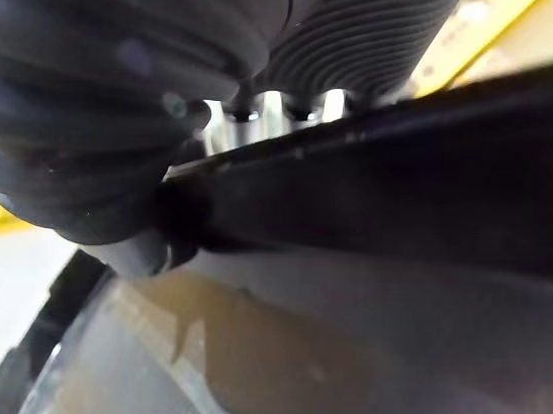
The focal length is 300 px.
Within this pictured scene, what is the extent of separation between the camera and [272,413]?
0.201ft

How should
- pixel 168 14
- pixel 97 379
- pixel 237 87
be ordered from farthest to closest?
pixel 97 379
pixel 237 87
pixel 168 14

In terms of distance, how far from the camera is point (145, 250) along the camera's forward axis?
6.9cm

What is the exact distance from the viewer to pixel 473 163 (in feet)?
0.143

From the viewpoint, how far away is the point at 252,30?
48mm

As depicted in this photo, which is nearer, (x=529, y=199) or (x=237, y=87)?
(x=529, y=199)

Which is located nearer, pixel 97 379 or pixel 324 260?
pixel 324 260

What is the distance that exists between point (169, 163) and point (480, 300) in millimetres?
60

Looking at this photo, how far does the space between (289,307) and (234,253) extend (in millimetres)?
20

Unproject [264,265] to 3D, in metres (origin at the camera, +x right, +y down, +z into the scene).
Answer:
(-0.003, 0.014, 0.073)

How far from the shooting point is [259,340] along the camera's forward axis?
69mm

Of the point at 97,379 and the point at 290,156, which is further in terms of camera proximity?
the point at 97,379

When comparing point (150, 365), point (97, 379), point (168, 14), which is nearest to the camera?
point (168, 14)

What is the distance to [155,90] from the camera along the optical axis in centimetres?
4.6

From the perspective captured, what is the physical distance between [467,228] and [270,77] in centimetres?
5.2

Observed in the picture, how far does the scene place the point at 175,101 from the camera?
5.1 cm

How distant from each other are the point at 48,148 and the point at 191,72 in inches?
0.98

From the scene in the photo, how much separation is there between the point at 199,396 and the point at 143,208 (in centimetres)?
5.1

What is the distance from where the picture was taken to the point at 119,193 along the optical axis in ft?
0.185

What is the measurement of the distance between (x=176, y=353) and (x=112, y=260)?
0.036 m

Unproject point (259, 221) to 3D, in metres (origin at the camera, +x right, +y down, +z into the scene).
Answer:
(-0.004, 0.003, 0.066)

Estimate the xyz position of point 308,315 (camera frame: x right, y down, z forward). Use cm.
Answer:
(0.7, 2.3, 6.4)

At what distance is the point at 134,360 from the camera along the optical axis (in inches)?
3.68
